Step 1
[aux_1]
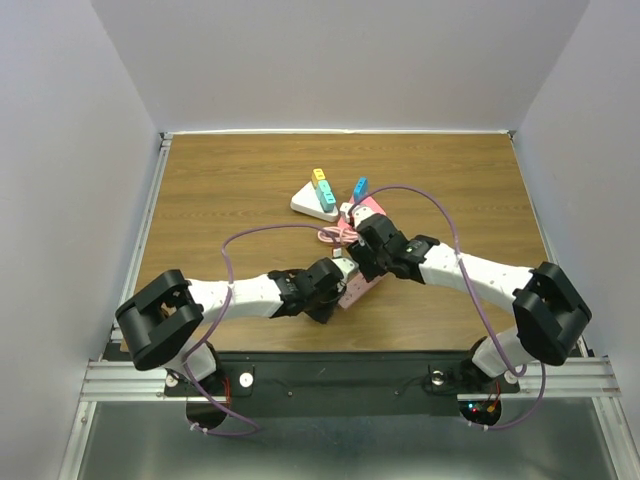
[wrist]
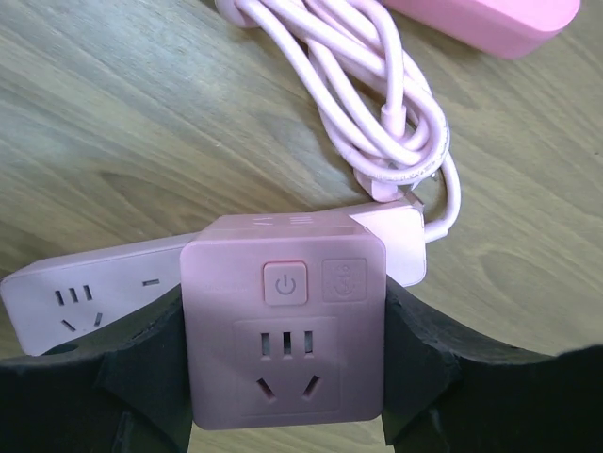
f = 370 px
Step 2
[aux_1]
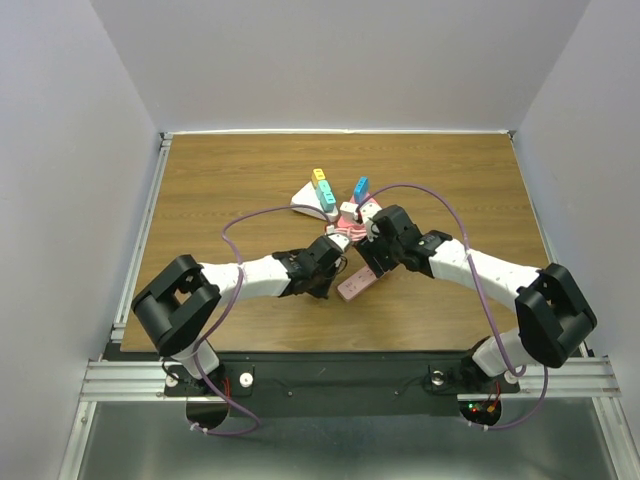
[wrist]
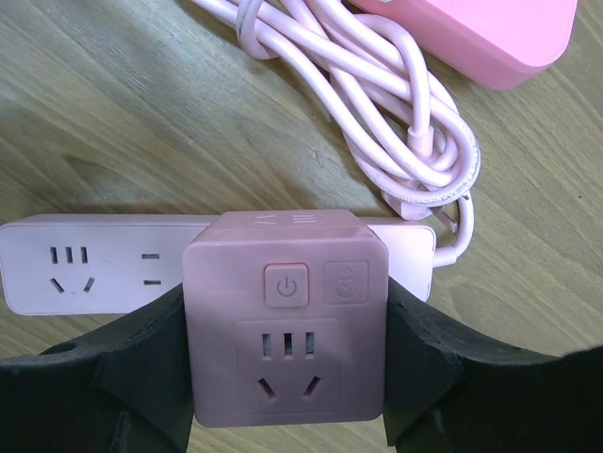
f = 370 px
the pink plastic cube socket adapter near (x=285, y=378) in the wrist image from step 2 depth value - 11 centimetres.
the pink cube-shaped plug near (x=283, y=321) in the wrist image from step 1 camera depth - 11 centimetres.
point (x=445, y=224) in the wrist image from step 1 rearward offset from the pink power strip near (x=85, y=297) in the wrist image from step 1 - 4 centimetres.
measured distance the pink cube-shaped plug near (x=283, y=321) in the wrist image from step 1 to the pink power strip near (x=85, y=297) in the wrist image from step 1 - 11 centimetres.
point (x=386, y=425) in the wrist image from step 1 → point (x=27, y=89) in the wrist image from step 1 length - 21 centimetres.
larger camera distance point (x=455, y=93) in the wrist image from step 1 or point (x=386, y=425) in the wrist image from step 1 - Point (x=455, y=93) in the wrist image from step 1.
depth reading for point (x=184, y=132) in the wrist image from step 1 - 18 centimetres.
